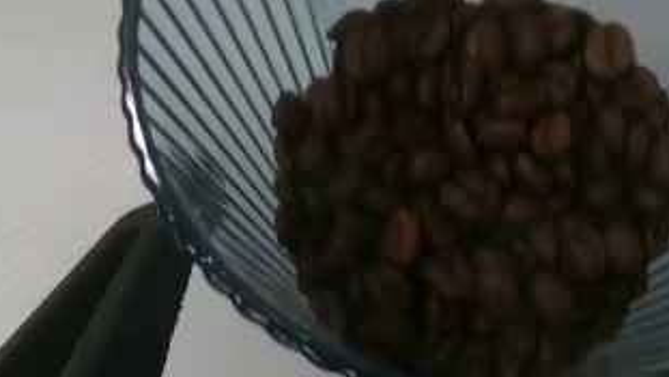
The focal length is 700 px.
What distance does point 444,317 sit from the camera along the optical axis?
4.52 inches

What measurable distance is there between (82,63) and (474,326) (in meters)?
0.148

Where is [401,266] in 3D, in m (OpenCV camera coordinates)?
(0.011, 0.013, 0.117)

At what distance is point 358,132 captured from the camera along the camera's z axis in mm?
123

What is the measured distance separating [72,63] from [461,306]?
0.147 meters

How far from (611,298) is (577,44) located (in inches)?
1.73

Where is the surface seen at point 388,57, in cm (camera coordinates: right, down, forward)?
(1.0, -2.3, 12.5)

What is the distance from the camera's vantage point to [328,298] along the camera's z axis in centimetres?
12.0

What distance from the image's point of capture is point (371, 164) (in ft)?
0.399

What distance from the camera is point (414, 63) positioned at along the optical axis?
4.90 inches

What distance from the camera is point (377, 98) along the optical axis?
12.4cm

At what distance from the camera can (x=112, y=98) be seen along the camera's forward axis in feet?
0.675

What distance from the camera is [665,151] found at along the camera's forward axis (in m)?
0.111

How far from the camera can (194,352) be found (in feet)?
0.581

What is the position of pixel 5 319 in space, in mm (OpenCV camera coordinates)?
(-85, 34, 185)
